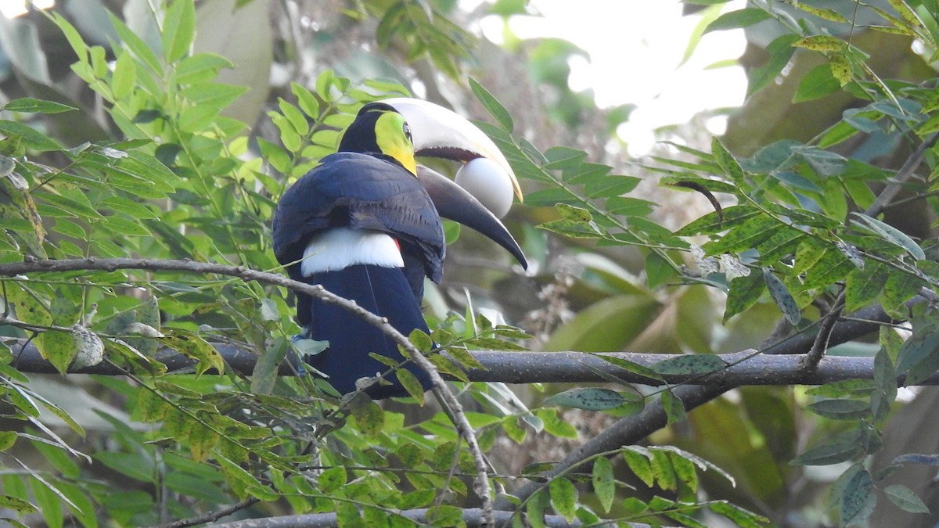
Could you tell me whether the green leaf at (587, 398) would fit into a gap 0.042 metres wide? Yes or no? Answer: Yes.
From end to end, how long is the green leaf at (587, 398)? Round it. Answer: 0.1 metres.
